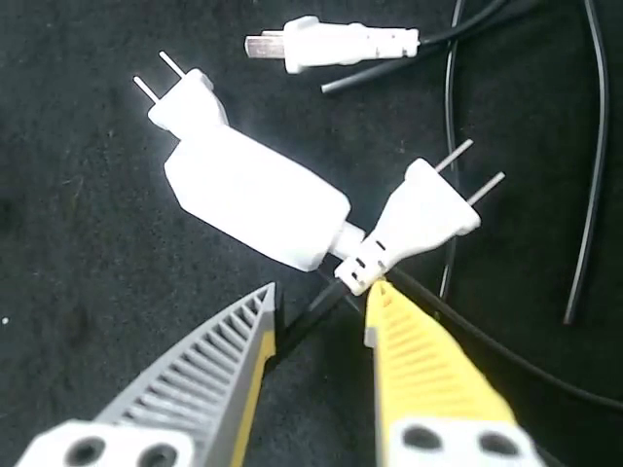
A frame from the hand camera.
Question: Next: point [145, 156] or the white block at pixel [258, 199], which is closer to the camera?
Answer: the white block at pixel [258, 199]

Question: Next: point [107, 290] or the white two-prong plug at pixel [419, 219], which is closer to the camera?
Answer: the white two-prong plug at pixel [419, 219]

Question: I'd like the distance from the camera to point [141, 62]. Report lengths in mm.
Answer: 174 mm

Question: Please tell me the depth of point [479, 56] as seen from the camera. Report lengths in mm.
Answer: 142 mm

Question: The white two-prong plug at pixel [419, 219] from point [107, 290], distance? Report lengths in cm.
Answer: 11.5 cm

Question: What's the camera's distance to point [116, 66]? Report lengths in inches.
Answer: 6.9 in

